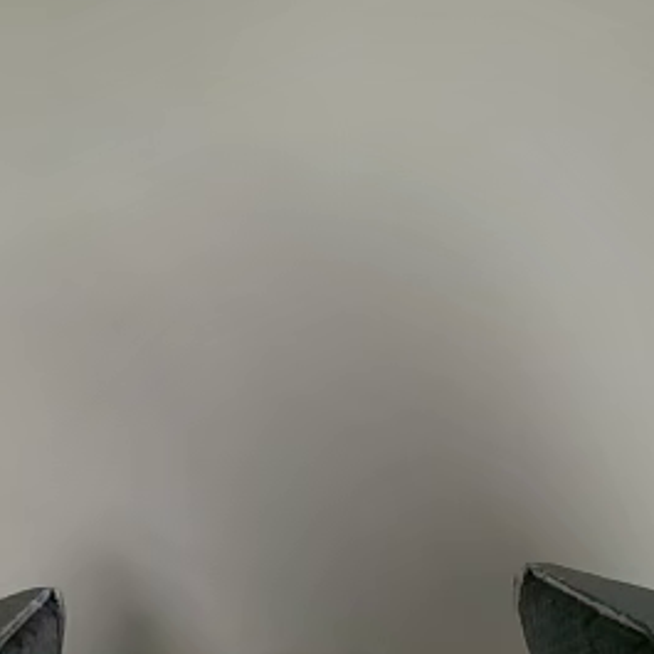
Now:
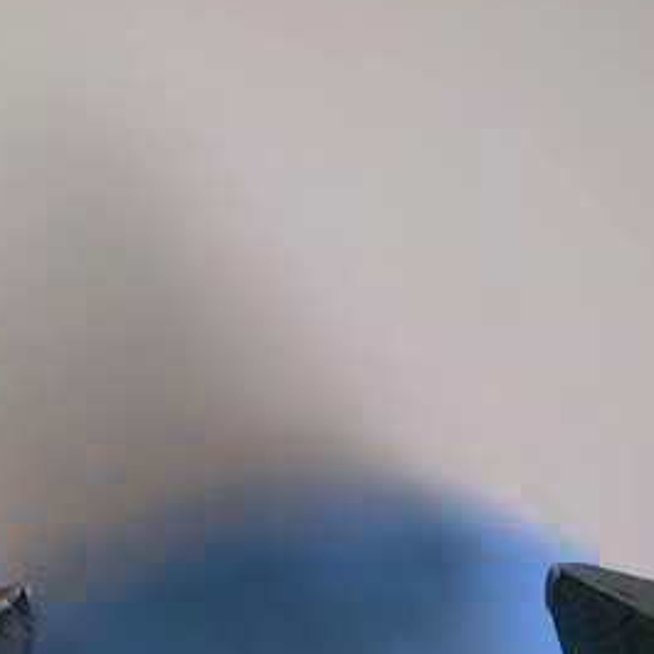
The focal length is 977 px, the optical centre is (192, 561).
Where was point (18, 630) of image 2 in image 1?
on the gripper
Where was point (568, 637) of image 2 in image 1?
on the gripper
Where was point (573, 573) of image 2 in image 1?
on the gripper
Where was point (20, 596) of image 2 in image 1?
on the gripper
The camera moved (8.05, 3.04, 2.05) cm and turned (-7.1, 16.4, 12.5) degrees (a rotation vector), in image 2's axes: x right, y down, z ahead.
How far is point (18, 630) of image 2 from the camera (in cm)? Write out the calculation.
Match in image 1: it moves with the camera, so can't triangulate
Estimated depth ≈ 9.2 cm
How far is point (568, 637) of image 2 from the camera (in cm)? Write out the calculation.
Match in image 1: it moves with the camera, so can't triangulate
Estimated depth ≈ 9.7 cm
